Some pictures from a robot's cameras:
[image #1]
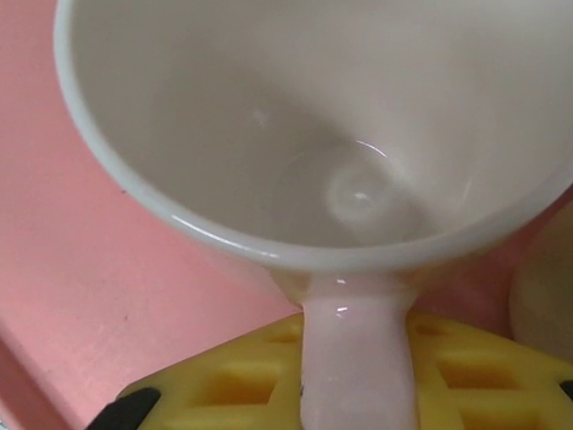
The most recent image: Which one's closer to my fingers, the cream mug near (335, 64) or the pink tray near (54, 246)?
cream mug

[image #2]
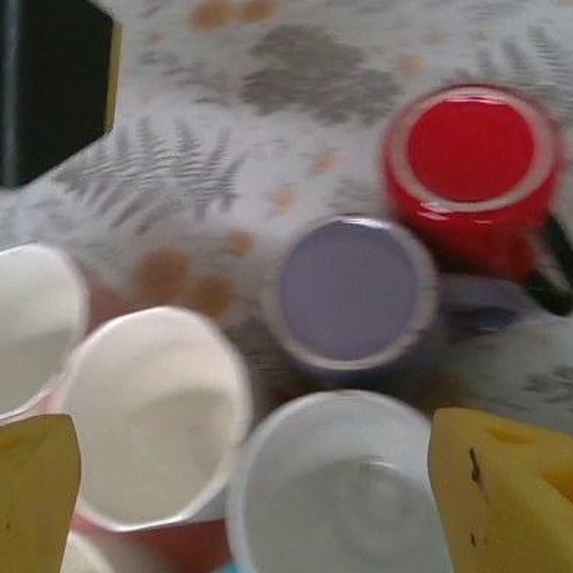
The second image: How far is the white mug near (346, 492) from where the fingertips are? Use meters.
0.214

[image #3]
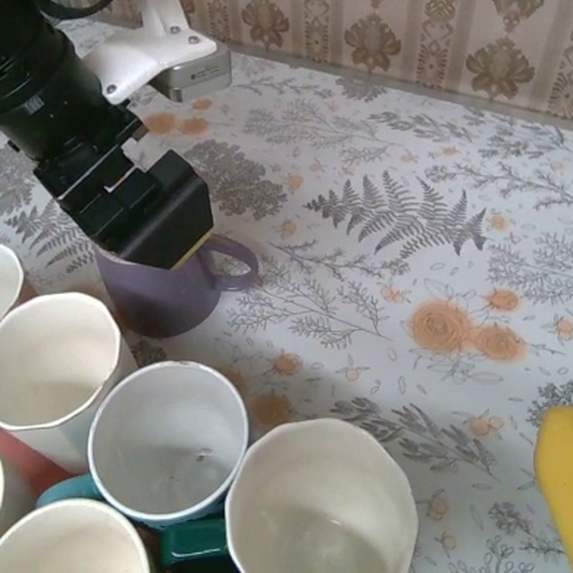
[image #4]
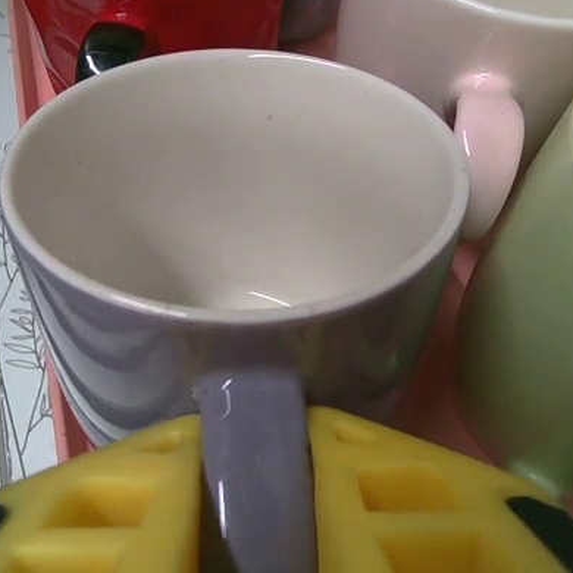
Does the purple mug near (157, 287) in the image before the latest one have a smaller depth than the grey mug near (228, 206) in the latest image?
no

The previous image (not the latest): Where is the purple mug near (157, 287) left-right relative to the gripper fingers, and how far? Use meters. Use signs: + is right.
-0.061

